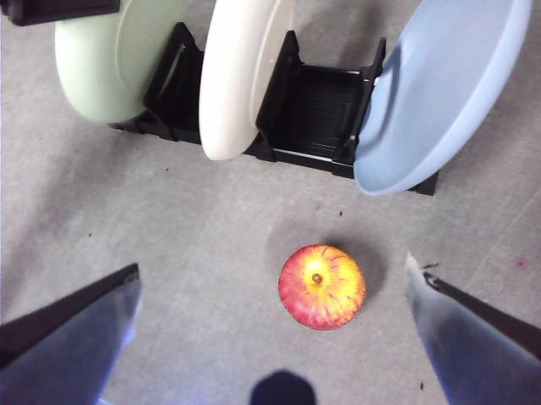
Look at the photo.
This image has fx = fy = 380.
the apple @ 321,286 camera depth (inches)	12.1
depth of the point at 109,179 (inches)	18.9
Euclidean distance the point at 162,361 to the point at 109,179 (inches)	18.5
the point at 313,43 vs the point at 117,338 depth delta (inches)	14.1
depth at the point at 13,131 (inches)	22.0
